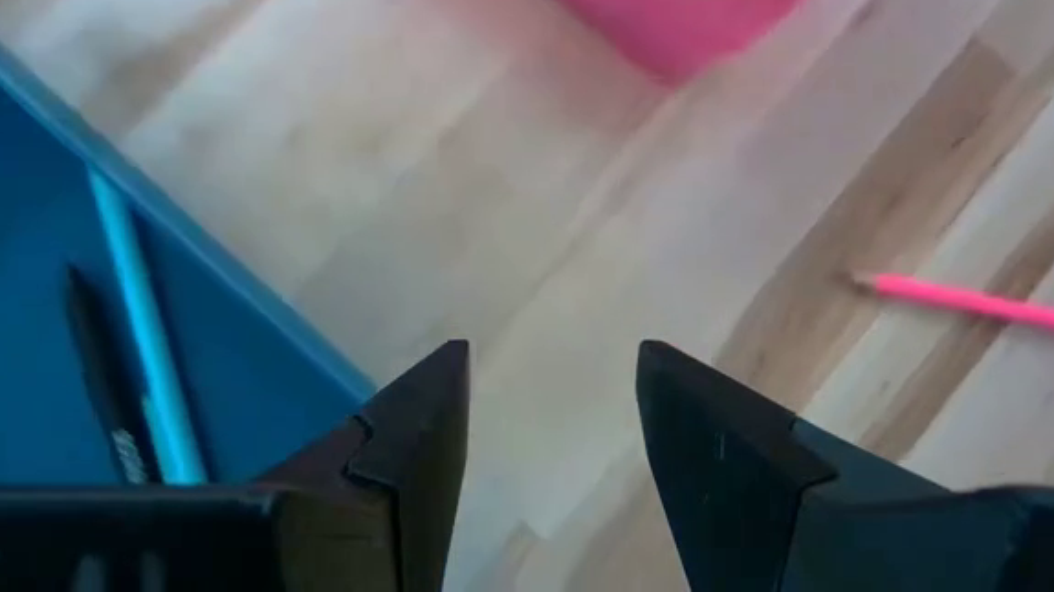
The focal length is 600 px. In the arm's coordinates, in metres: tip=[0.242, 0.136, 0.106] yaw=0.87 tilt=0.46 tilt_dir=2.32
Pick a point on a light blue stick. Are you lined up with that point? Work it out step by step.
Light blue stick: pixel (178, 453)
Where the gripper would land: (518, 352)
Gap right in the picture ≈ -0.121 m
Gap up in the picture ≈ -0.034 m
Picture right, in the arm's axes = (cos(yaw), sin(yaw)) = (cos(0.87), sin(0.87)) = (0.645, 0.764)
Picture up, in the arm's axes = (-sin(yaw), cos(yaw)) = (-0.764, 0.645)
Move = gap right × picture right + gap up × picture up = -0.121 × (0.645, 0.764) + (-0.034) × (-0.764, 0.645) = (-0.052, -0.114) m
Goal = tip + move = (0.242, 0.136) + (-0.052, -0.114) = (0.190, 0.022) m
Distance to move = √((-0.052)² + (-0.114)²) = 0.125 m
Lined up (within 0.02 m)? 0.125 ≥ 0.02, so no
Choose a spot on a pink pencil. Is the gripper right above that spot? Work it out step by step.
Pink pencil: pixel (906, 288)
Where the gripper would land: (518, 352)
Gap right in the picture ≈ 0.159 m
Gap up in the picture ≈ 0.024 m
Picture right, in the arm's axes = (cos(yaw), sin(yaw)) = (cos(0.87), sin(0.87)) = (0.645, 0.764)
Picture up, in the arm's axes = (-sin(yaw), cos(yaw)) = (-0.764, 0.645)
Move = gap right × picture right + gap up × picture up = 0.159 × (0.645, 0.764) + 0.024 × (-0.764, 0.645) = (0.084, 0.137) m
Goal = tip + move = (0.242, 0.136) + (0.084, 0.137) = (0.326, 0.273) m
Distance to move = √(0.084² + 0.137²) = 0.161 m
Lined up (within 0.02 m)? 0.161 ≥ 0.02, so no
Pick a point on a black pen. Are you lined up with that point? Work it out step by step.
Black pen: pixel (112, 396)
Where the gripper would land: (518, 352)
Gap right in the picture ≈ -0.147 m
Gap up in the picture ≈ -0.015 m
Picture right, in the arm's axes = (cos(yaw), sin(yaw)) = (cos(0.87), sin(0.87)) = (0.645, 0.764)
Picture up, in the arm's axes = (-sin(yaw), cos(yaw)) = (-0.764, 0.645)
Move = gap right × picture right + gap up × picture up = -0.147 × (0.645, 0.764) + (-0.015) × (-0.764, 0.645) = (-0.083, -0.122) m
Goal = tip + move = (0.242, 0.136) + (-0.083, -0.122) = (0.159, 0.014) m
Distance to move = √((-0.083)² + (-0.122)²) = 0.148 m
Lined up (within 0.02 m)? 0.148 ≥ 0.02, so no
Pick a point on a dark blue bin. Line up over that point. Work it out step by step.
Dark blue bin: pixel (11, 433)
Where the gripper would land: (518, 352)
Gap right in the picture ≈ -0.184 m
Gap up in the picture ≈ -0.028 m
Picture right, in the arm's axes = (cos(yaw), sin(yaw)) = (cos(0.87), sin(0.87)) = (0.645, 0.764)
Picture up, in the arm's axes = (-sin(yaw), cos(yaw)) = (-0.764, 0.645)
Move = gap right × picture right + gap up × picture up = -0.184 × (0.645, 0.764) + (-0.028) × (-0.764, 0.645) = (-0.097, -0.159) m
Goal = tip + move = (0.242, 0.136) + (-0.097, -0.159) = (0.145, -0.023) m
Distance to move = √((-0.097)² + (-0.159)²) = 0.186 m
Lined up to begin with (within 0.02 m)? 0.186 ≥ 0.02, so no
